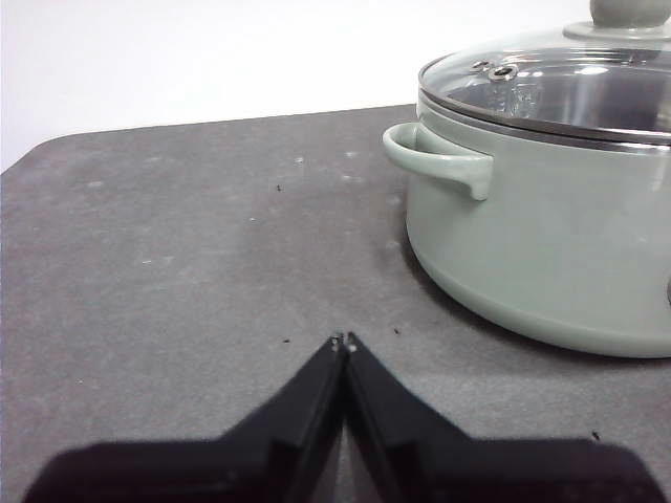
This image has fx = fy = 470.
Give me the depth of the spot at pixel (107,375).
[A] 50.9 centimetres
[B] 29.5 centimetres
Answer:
B
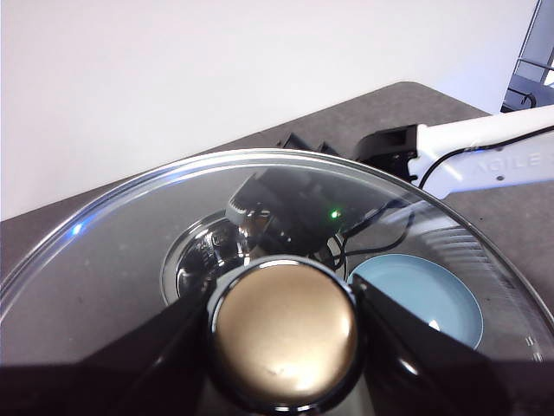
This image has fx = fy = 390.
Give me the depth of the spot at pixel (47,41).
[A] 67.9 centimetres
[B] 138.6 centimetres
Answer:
A
